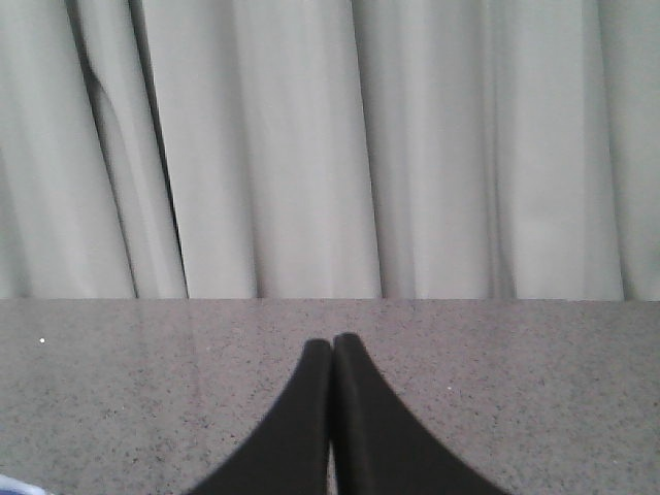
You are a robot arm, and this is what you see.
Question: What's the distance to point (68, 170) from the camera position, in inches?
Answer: ~25.8 inches

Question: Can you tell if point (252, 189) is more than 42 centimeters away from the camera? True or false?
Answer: True

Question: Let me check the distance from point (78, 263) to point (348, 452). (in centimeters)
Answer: ~71.4 centimeters

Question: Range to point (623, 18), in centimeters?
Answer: ~52.1 centimeters

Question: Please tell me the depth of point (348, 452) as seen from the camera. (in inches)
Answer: ~3.0 inches

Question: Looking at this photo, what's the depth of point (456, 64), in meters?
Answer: ~0.566 meters

